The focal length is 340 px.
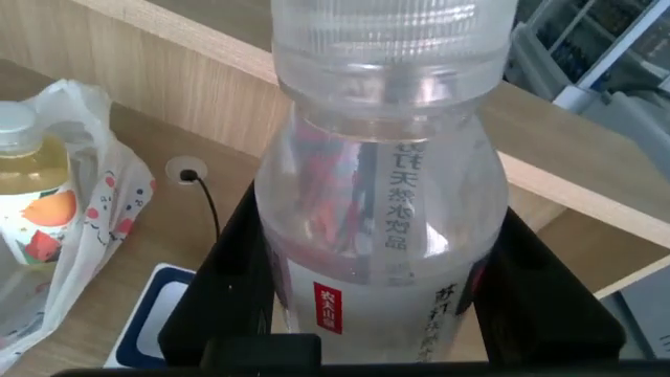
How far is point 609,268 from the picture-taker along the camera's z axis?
0.432m

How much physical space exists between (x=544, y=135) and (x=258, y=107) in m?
0.361

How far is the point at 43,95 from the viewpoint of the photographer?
389 millimetres

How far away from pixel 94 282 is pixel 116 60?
0.308 meters

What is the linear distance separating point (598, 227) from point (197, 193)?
0.564 metres

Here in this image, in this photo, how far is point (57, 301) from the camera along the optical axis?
0.281 metres

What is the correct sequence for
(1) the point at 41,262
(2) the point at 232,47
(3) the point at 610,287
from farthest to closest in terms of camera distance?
(3) the point at 610,287 → (1) the point at 41,262 → (2) the point at 232,47

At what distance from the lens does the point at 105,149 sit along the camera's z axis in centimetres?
36.8

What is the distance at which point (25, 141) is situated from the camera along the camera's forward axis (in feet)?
0.863

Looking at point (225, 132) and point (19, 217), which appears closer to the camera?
point (19, 217)

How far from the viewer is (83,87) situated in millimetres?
380

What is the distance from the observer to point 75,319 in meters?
0.336

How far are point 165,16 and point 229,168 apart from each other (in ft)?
0.925

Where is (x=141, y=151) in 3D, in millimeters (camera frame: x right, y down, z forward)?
(-280, -53, 494)

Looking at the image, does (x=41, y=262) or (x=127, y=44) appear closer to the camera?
(x=41, y=262)

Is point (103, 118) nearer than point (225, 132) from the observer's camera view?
Yes

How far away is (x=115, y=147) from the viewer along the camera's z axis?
1.266 ft

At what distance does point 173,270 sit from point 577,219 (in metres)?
0.549

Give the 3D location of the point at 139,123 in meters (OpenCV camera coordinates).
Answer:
(-0.300, -0.100, 0.525)

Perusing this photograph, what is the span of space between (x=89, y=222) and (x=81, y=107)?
13.8 cm

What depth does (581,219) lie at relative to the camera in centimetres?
49.7

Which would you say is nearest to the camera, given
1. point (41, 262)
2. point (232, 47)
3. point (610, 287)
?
point (232, 47)

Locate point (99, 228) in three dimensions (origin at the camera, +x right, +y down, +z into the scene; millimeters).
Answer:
(-230, 41, 333)
